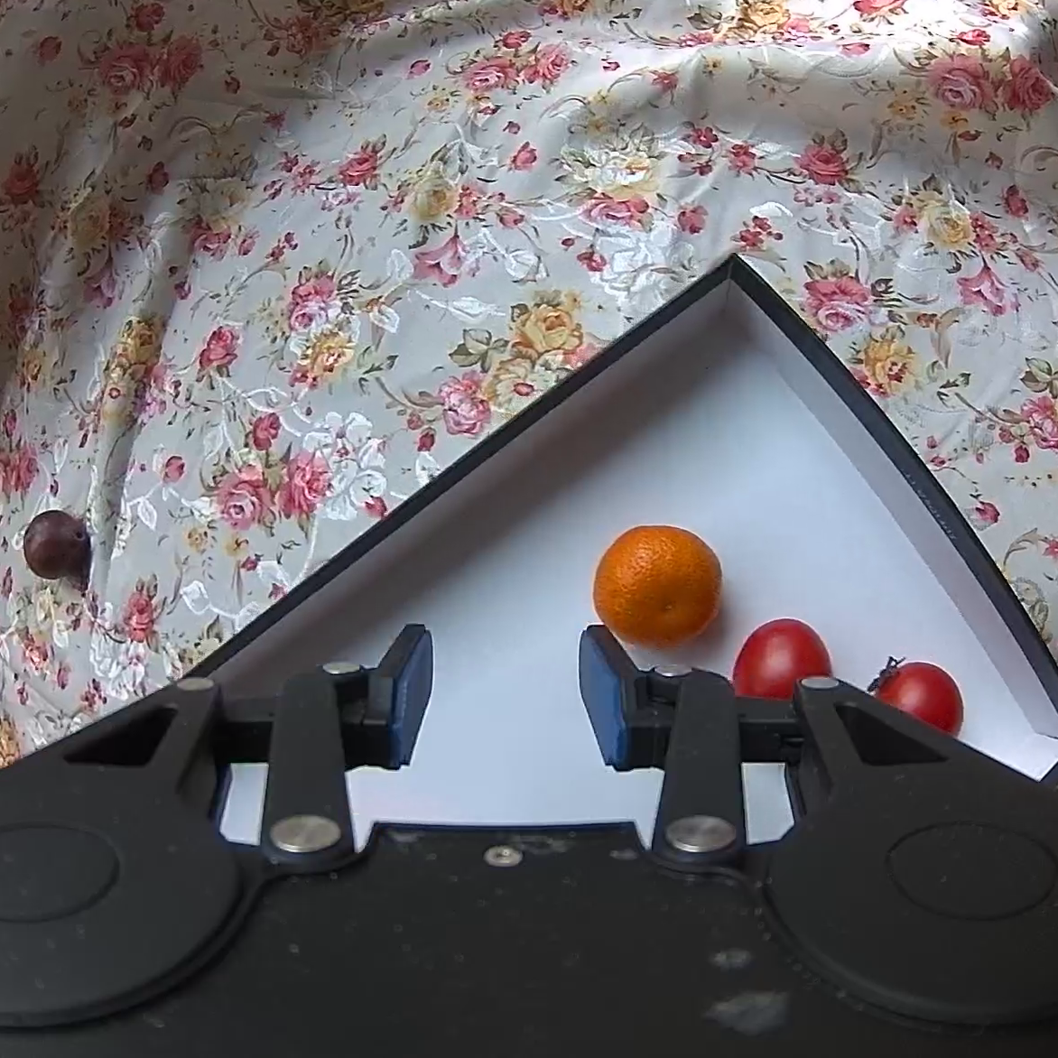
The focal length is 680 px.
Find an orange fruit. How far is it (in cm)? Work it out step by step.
Pixel: (657, 583)
Endpoints: (594, 581), (719, 591)
Size in the image = sqrt((719 - 594)**2 + (591 - 581)**2) = 125 px
Real size ~ 4.0 cm
Depth = focal length * real size / size in the image = 680 * 4.0 / 125 = 21.8 cm
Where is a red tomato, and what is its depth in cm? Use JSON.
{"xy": [918, 689], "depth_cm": 18.0}
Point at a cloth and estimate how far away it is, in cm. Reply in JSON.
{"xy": [190, 220], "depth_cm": 31.3}
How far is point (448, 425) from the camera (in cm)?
26.2
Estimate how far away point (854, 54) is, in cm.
21.2
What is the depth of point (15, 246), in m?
0.29
